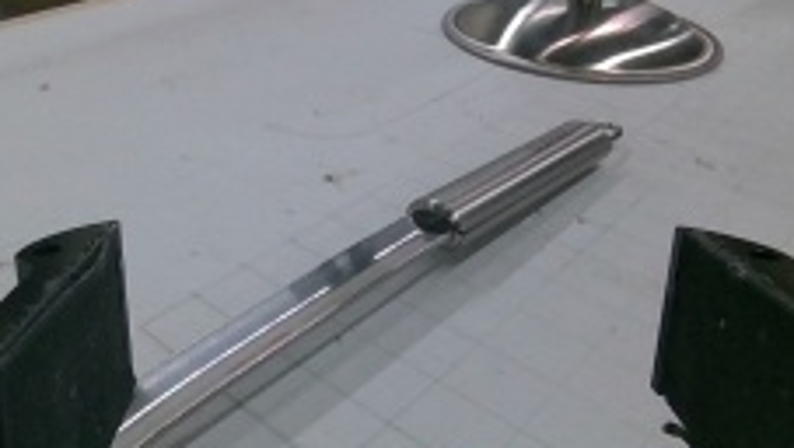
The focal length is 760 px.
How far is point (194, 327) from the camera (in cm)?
20.7
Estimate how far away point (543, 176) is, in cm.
25.5
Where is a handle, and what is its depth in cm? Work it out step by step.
Location: (348, 274)
Endpoints: (312, 272), (349, 327)
Size in pixels = sqrt((349 - 312)**2 + (327 - 272)**2) = 66 px
True size ~ 1.9 cm
Depth = focal length * true size / size in pixels = 760 * 1.9 / 66 = 21.9 cm
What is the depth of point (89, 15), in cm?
43.8
